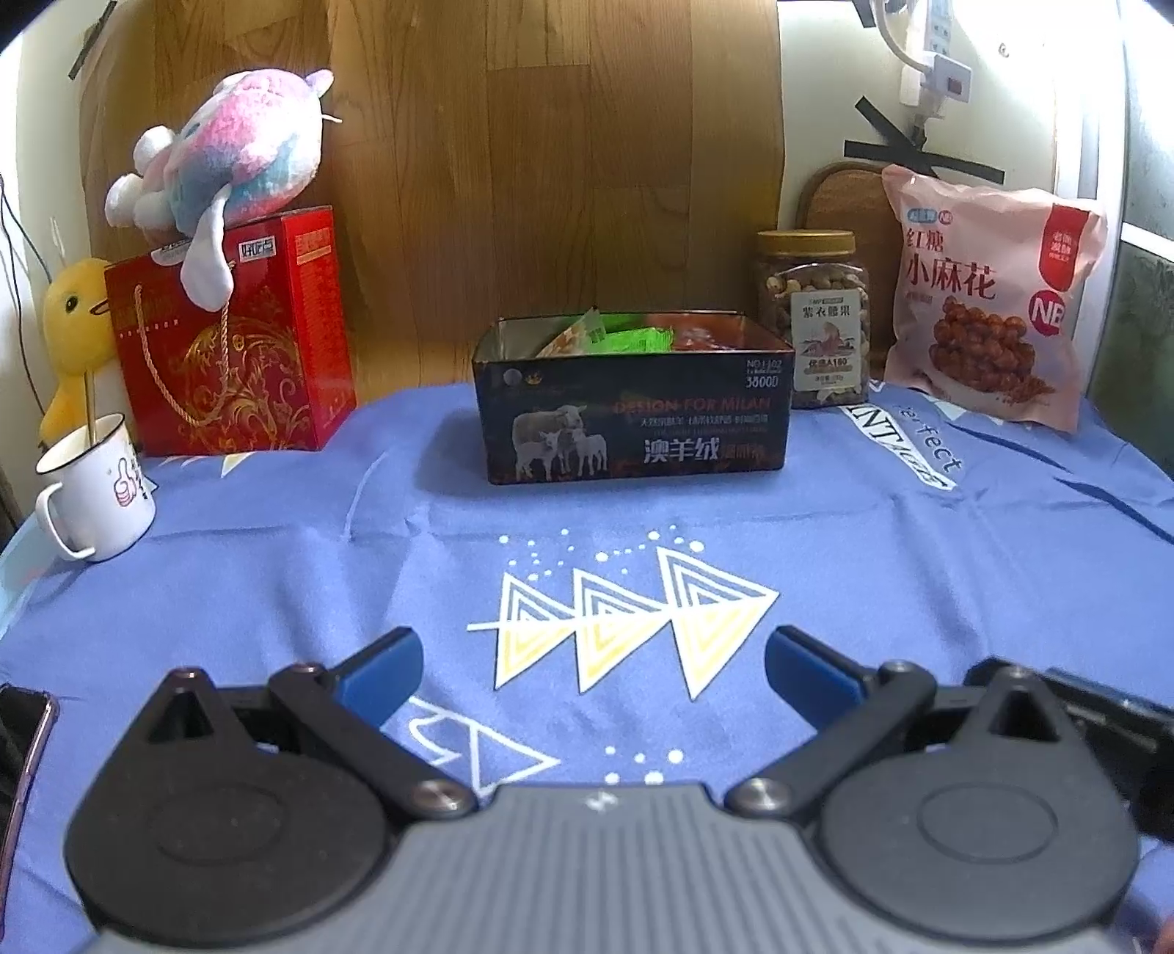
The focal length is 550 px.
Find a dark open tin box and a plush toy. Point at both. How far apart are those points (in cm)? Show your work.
Dark open tin box: at (632, 412), depth ≈ 33.6 cm
Plush toy: at (227, 169), depth ≈ 26.3 cm
Gap across the image ≈ 33.6 cm
Depth gap = 33.6 − 26.3 = 7.3 cm
Distance = √(gap across the image² + depth gap²) = √(33.6² + 7.3²) = 34.4 cm
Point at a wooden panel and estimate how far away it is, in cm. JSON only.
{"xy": [550, 147], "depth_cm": 40.5}
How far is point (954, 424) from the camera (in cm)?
39.6
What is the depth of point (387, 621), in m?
0.248
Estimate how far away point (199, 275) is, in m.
0.292
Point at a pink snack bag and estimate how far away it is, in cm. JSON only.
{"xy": [990, 295], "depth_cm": 37.6}
